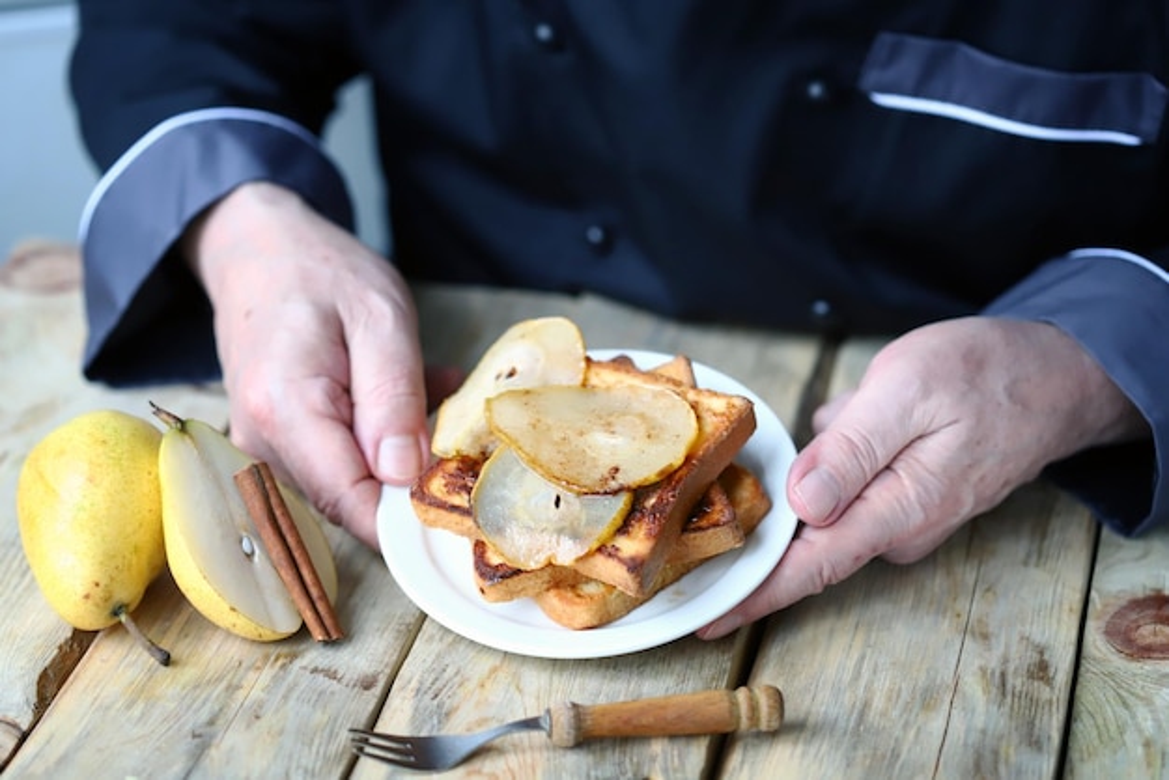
The segment joining the white plate near (632, 633) and the metal fork near (589, 726) has a length of 4.5 cm.
Measured point to point, the whole yellow pear near (94, 515) and the gray sleeve cuff near (155, 217) are 22.9 cm apart.
The camera sees the white plate near (632, 633) at a depth of 85.3 cm.
In this photo, of the halved pear near (226, 536) and the gray sleeve cuff near (155, 217), the more distant one is the gray sleeve cuff.
